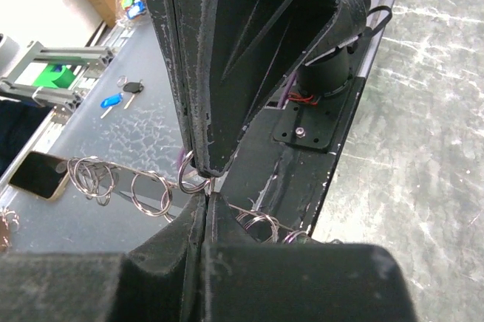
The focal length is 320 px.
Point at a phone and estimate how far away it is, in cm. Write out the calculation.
Location: (39, 174)
Edges: (33, 193), (49, 154)
Apparent size = √((49 − 33)² + (193 − 154)²) = 42 px
Physical size ≈ 7.4 cm
Depth = focal length × physical size / apparent size = 320 × 7.4 / 42 = 56.4 cm
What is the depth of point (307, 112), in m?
0.40
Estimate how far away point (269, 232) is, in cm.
34.2
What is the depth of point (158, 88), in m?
0.56
